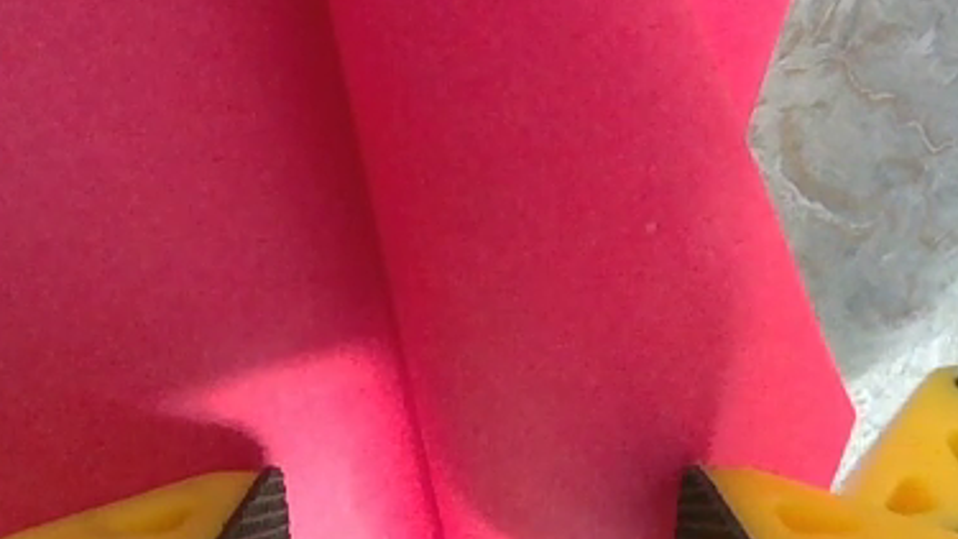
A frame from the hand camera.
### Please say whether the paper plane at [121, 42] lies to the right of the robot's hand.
No.

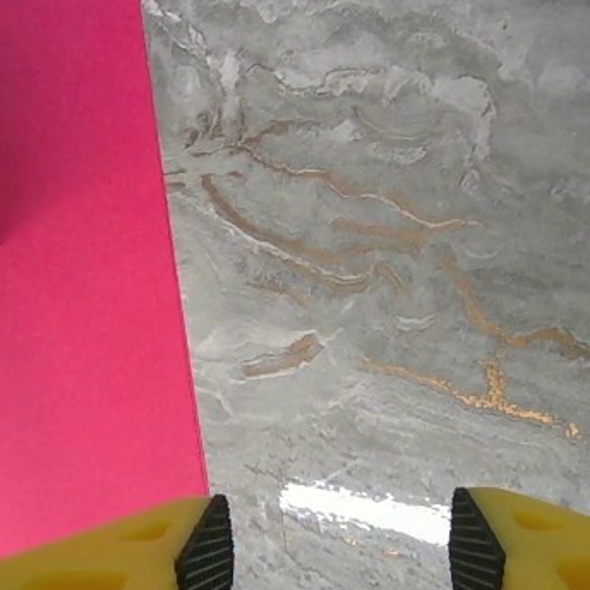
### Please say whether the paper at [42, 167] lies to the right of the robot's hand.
No.

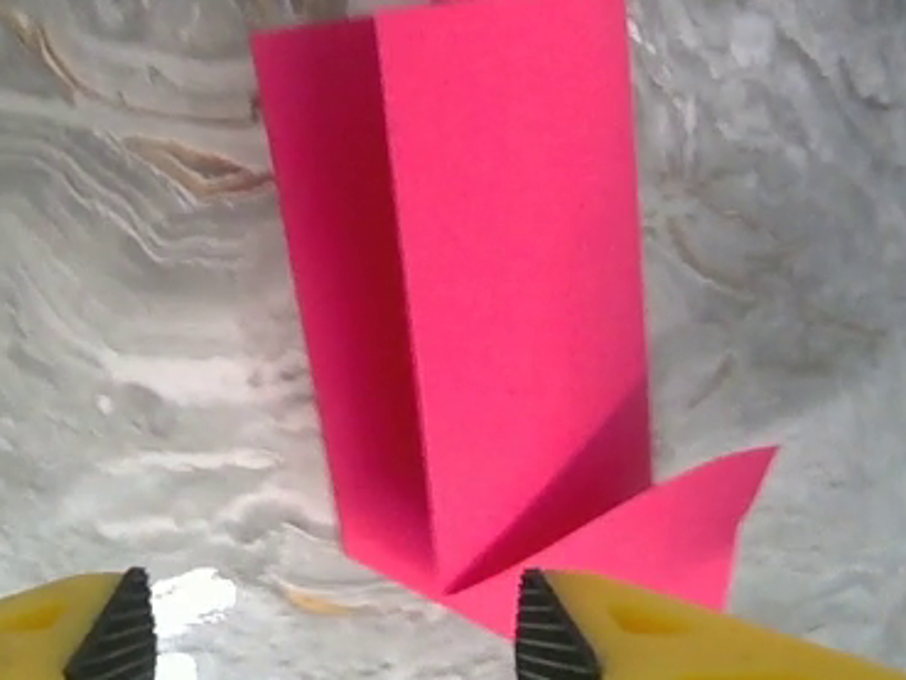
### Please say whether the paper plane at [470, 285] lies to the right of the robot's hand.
Yes.

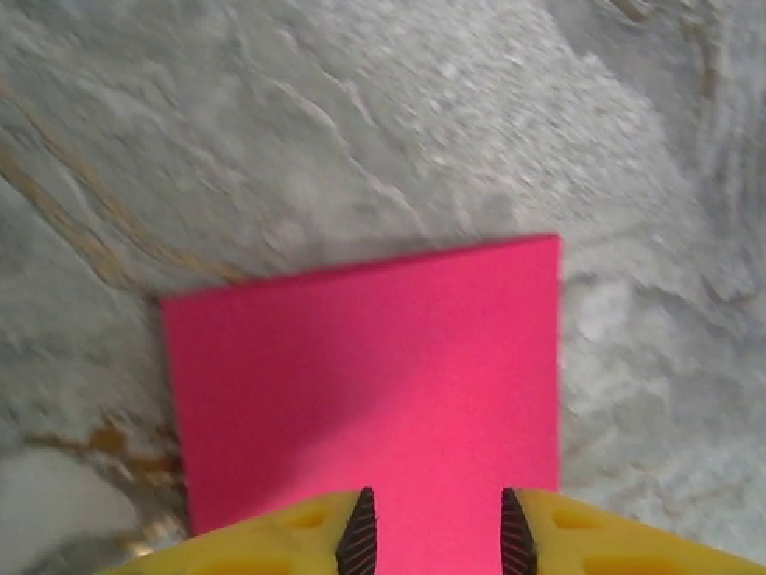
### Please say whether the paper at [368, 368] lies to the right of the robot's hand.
No.

